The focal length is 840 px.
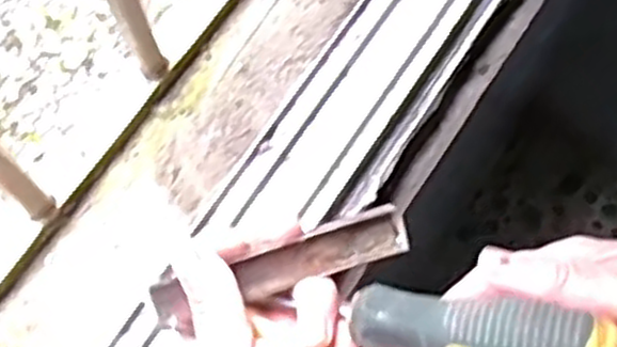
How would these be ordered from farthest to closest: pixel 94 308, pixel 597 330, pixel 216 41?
pixel 216 41, pixel 94 308, pixel 597 330

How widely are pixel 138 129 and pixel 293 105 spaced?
95 mm

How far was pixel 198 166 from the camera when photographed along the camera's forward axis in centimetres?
50.6

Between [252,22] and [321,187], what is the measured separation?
0.119m

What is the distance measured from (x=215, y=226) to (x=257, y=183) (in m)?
0.037

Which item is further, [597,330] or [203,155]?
[203,155]

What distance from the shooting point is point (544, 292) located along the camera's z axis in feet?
1.075

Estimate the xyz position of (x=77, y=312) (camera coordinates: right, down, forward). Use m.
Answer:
(-0.131, 0.079, 0.480)

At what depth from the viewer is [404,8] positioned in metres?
0.538

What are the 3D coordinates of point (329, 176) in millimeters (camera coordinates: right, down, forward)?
(12, 2, 496)

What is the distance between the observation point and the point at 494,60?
0.552 meters

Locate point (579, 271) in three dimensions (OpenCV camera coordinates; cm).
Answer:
(10.8, 3.9, 33.2)

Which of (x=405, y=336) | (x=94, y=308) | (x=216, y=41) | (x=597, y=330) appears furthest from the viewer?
(x=216, y=41)

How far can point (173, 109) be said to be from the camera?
52.0 centimetres

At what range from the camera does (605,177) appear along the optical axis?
70.90 inches

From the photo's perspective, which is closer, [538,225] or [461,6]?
[461,6]

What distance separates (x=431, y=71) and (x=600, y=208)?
1357mm

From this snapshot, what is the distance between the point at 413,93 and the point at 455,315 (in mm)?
208

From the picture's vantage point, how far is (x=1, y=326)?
478mm

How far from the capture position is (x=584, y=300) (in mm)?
324

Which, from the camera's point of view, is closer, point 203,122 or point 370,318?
point 370,318

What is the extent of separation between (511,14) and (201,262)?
0.310m

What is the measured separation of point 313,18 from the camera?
0.538 metres
